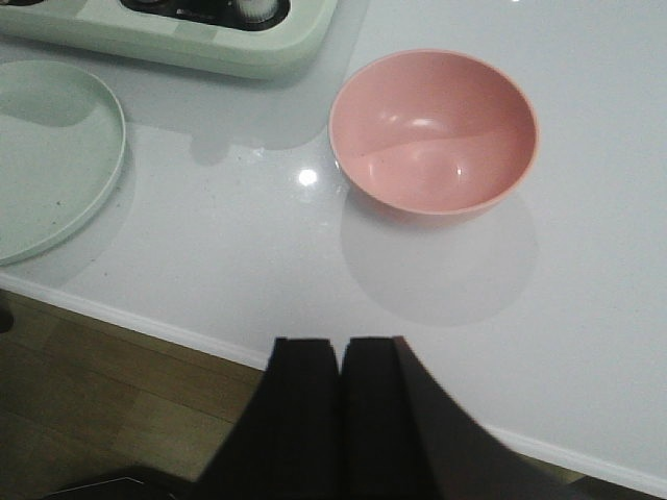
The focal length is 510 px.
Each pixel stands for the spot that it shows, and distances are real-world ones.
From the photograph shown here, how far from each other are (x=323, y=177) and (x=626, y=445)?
0.258 m

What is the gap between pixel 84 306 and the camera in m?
0.347

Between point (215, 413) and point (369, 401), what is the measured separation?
1.070 meters

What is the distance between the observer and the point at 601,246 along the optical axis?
354 millimetres

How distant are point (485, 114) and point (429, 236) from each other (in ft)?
0.307

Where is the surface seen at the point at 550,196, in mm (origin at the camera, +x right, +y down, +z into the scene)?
(160, -30, 375)

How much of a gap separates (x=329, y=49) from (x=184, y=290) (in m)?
0.243

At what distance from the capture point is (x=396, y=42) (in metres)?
0.450

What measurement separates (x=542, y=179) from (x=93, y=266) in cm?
32.9

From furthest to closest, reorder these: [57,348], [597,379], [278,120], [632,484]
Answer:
[57,348], [278,120], [597,379], [632,484]

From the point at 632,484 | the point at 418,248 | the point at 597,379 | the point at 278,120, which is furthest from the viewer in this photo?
the point at 278,120

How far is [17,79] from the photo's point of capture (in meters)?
0.424

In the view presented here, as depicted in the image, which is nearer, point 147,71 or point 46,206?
point 46,206

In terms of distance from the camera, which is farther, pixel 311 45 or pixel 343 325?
pixel 311 45

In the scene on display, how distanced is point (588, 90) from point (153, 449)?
101.1 cm

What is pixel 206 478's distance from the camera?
0.070 m

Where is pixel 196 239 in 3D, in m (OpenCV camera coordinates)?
(-0.096, 0.001, 0.368)

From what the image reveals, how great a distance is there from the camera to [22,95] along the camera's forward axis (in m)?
0.425

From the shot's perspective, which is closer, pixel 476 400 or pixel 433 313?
pixel 476 400

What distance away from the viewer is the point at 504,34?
1.478 feet

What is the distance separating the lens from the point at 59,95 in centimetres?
42.3

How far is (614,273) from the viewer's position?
1.132ft

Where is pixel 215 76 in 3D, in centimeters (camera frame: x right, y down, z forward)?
(-9.8, -13.7, 43.6)
